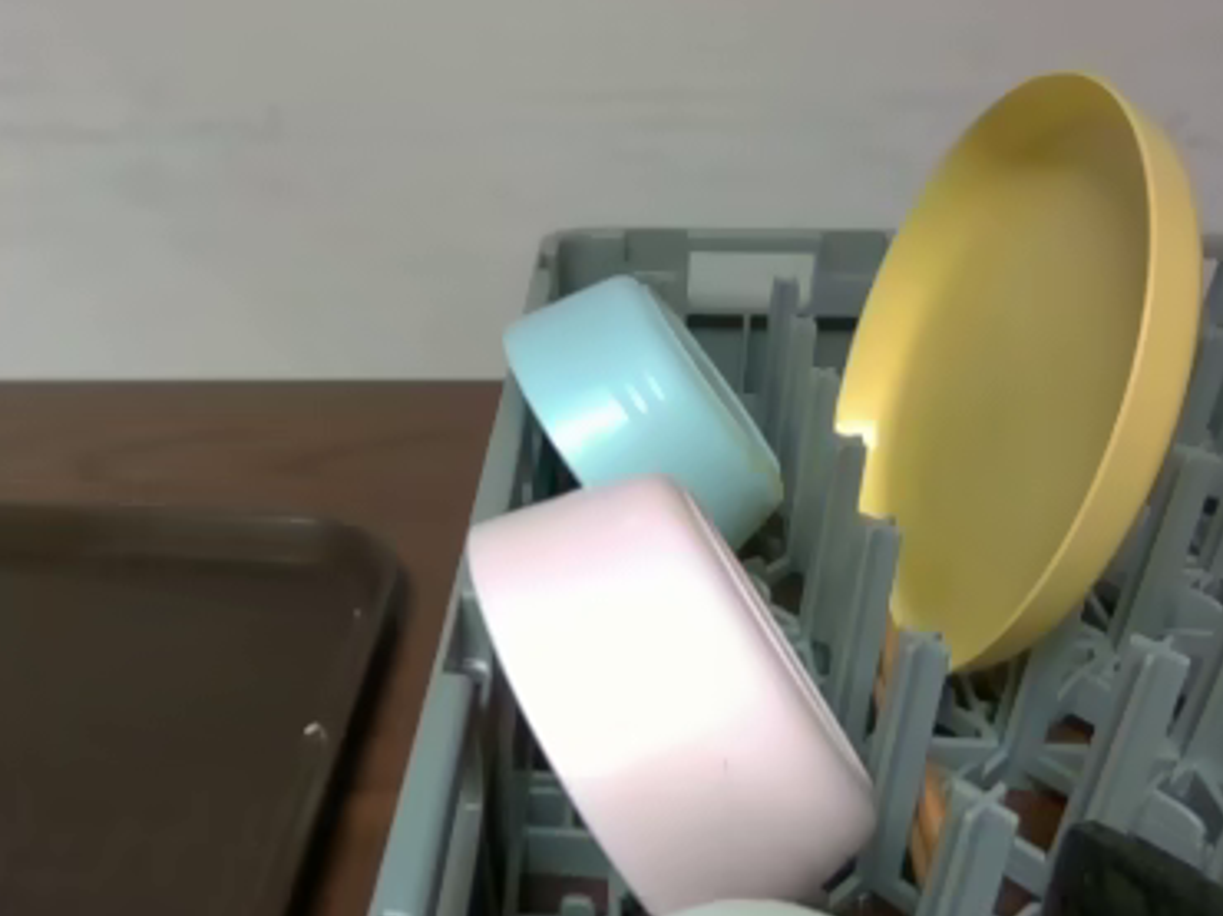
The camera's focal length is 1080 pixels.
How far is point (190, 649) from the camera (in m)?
0.402
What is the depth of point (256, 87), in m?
0.548
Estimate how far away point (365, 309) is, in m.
0.604
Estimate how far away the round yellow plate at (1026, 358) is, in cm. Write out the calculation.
Actual size ≈ 15.7 cm
Edges: (893, 621), (1143, 121)
Apparent size = √((1143 - 893)² + (621 - 121)²) = 559 px
Depth = focal length · actual size / apparent size = 1080 · 15.7 / 559 = 30.3 cm
